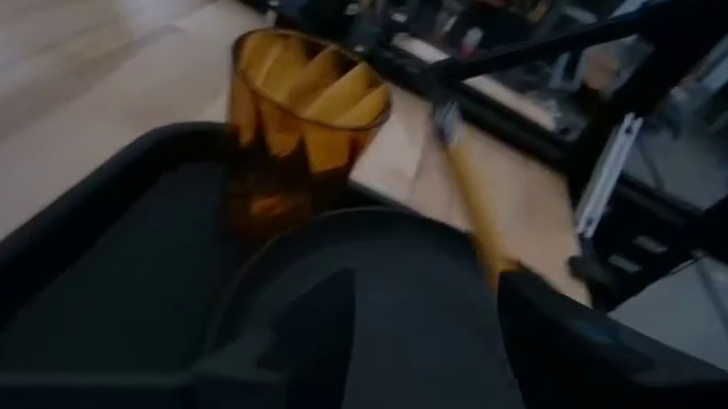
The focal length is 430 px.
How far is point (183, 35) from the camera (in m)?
0.405
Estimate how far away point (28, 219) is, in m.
0.228
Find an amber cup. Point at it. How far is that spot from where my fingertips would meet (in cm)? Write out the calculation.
Where the fingertips would meet: pixel (433, 294), depth ≈ 11.0 cm
Amber cup: pixel (282, 85), depth ≈ 25.9 cm
Ahead = object depth - fingertip depth = 25.9 - 11.0 = 14.9 cm
Right of the fingertips ≈ -7.7 cm
Down from the fingertips ≈ -9.9 cm
Total distance = sqrt(ahead^2 + right^2 + down^2) = sqrt(14.9^2 + (-7.7)^2 + (-9.9)^2) = 19.5 cm
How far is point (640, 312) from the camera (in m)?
1.771
